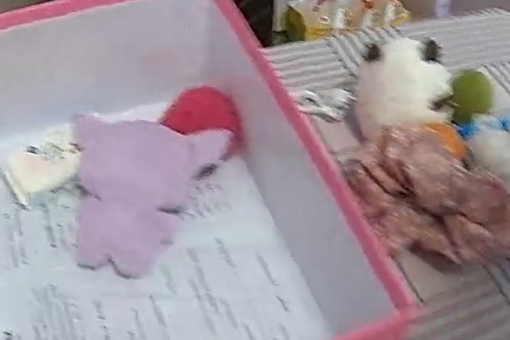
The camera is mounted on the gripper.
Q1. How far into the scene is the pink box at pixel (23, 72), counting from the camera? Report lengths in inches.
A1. Approximately 16.4 in.

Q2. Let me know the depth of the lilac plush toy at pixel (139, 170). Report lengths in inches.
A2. Around 15.4 in.

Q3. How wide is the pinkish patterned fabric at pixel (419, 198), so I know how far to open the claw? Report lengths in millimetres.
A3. It measures about 63 mm.

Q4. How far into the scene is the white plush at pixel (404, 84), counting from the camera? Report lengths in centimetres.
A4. Close to 44.2 cm.

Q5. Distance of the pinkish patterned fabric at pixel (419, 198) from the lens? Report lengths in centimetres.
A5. Maybe 39.9 cm.

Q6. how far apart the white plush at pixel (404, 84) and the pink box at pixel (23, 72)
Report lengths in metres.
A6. roughly 0.266 m

